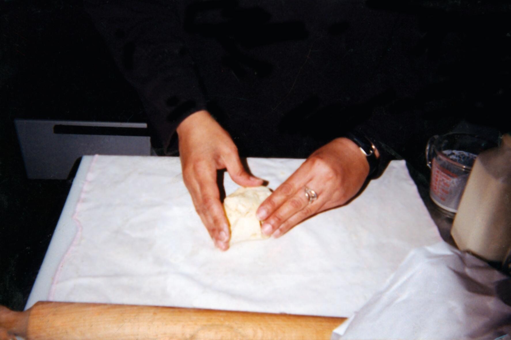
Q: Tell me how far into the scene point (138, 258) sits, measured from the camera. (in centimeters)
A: 41.0 centimeters, roughly.
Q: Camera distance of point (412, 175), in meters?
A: 0.521 meters, roughly.
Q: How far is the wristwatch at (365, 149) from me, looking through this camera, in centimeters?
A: Roughly 48.6 centimeters from the viewpoint.
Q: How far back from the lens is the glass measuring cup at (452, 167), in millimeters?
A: 438 millimeters or so.
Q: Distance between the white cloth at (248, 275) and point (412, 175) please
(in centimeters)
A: Around 29.0 centimeters, point to point.
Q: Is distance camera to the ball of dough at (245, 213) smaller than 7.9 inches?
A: no
